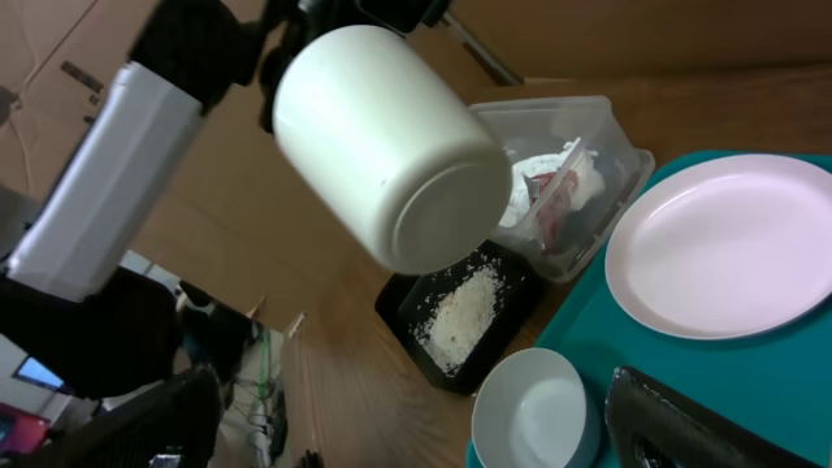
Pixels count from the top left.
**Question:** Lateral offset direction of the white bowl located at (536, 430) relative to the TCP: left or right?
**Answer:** Right, judging by the image.

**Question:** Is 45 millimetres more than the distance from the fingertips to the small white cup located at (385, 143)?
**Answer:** No.

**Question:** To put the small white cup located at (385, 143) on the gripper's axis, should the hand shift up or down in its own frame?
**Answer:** Move up.

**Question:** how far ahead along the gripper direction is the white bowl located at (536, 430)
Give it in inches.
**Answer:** Estimated 8.4 inches.

